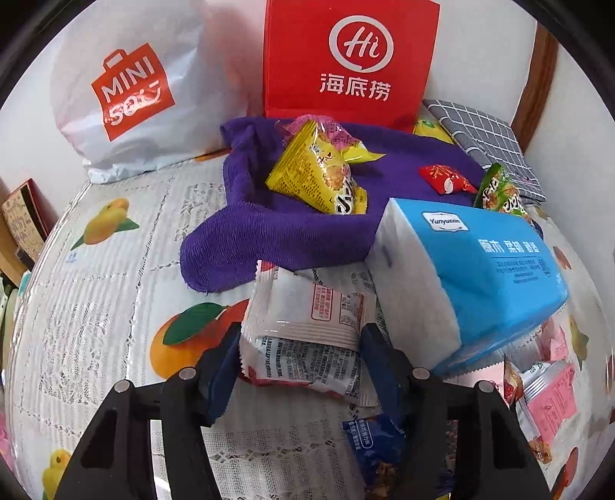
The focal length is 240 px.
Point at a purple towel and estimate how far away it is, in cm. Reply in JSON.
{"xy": [265, 224], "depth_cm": 12.5}
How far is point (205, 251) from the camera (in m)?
0.125
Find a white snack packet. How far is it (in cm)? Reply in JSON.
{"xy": [300, 327], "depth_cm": 9.9}
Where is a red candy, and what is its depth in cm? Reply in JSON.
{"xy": [445, 179], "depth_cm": 22.6}
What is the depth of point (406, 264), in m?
0.108
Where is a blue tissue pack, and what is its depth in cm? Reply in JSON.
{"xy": [464, 280], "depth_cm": 8.3}
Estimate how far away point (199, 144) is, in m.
0.234
